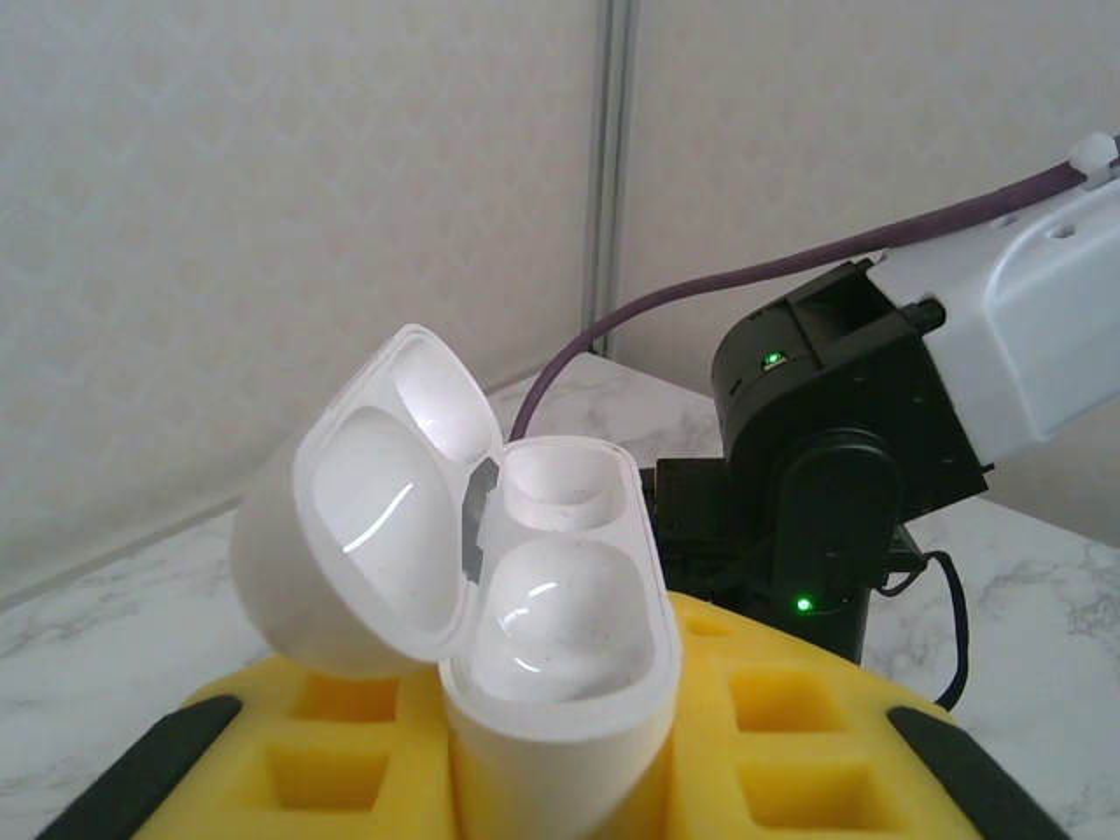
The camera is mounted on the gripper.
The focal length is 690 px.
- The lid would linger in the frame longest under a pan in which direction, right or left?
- left
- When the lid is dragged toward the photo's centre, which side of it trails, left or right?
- left
